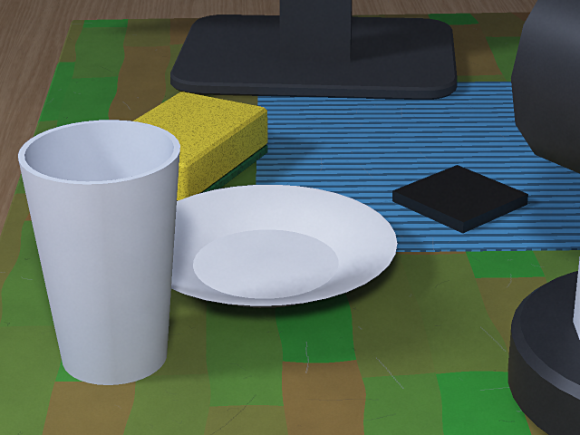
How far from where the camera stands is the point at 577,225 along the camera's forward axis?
81.2cm

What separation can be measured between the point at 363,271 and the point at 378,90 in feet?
0.967

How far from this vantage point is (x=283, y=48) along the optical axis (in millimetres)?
1046

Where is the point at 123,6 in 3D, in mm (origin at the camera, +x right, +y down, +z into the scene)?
(-408, -517, 3286)

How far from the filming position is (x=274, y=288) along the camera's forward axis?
73.6cm

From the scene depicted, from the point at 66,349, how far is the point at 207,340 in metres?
0.077

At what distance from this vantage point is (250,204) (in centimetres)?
81.1

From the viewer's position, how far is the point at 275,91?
1004mm

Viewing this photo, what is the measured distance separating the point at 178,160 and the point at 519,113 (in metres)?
0.160

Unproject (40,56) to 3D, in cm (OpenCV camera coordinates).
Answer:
(-55.2, -35.6, 296.1)

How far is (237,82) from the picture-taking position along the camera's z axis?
1007 millimetres

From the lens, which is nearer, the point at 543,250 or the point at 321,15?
the point at 543,250

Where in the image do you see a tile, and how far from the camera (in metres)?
[459,198], 0.829 metres

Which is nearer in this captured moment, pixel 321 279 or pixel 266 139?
pixel 321 279

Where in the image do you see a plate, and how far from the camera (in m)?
(276,245), 0.782 m

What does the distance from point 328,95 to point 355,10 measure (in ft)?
7.512

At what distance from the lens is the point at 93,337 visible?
645mm

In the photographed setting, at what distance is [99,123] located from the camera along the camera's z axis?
66.5 cm
